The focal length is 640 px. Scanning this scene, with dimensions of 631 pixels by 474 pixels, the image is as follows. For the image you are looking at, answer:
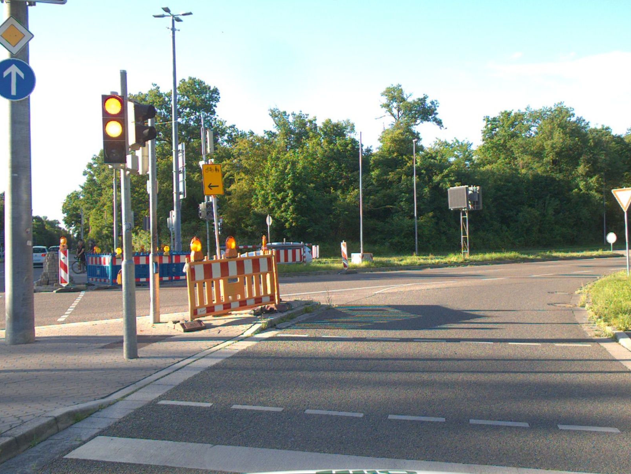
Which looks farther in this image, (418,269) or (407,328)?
(418,269)

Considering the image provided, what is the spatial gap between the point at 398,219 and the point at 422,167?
8.23 meters

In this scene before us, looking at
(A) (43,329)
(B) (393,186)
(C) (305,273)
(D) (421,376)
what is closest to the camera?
(D) (421,376)

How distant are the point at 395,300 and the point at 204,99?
220 feet

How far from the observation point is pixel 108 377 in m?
7.03

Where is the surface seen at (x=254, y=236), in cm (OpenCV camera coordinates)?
(-572, -11, 5948)

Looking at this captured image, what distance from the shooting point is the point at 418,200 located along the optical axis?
62.6 meters

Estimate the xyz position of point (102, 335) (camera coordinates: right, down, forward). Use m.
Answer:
(-3.41, 1.51, 10.32)

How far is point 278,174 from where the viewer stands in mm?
55263

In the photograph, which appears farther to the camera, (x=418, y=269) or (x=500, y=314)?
(x=418, y=269)

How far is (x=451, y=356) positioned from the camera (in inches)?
323

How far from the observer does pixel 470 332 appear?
1012 cm

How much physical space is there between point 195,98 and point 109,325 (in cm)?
6408

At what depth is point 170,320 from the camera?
38.4 feet

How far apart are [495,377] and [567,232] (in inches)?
2772

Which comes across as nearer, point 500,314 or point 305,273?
point 500,314

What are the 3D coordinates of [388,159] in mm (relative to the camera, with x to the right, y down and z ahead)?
(7860, -7951, 68231)

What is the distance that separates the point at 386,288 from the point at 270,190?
1536 inches

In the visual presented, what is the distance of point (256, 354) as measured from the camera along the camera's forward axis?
8.38 metres

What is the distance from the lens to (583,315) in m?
12.1

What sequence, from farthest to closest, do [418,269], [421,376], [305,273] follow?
[418,269]
[305,273]
[421,376]

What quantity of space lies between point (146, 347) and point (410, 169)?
59.6 metres

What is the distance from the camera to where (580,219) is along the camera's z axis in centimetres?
7352
